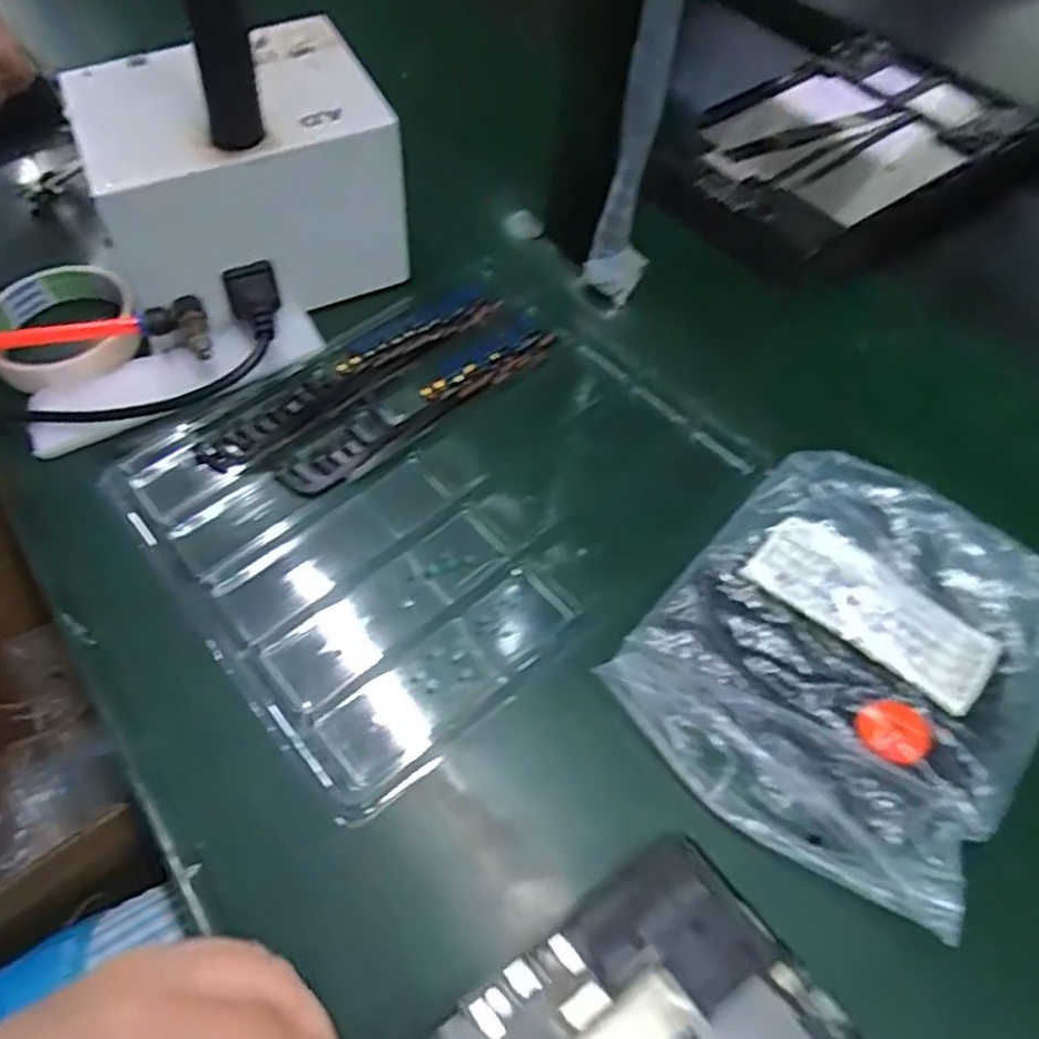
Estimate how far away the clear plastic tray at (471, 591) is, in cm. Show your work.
Edges: (280, 749), (712, 425)
Real size ≈ 27.0 cm
Size in the image = √((712 − 280)² + (749 − 425)²) = 540 px
Focal length ≈ 780 px
Depth = focal length × real size / size in the image = 780 × 27.0 / 540 = 39.0 cm
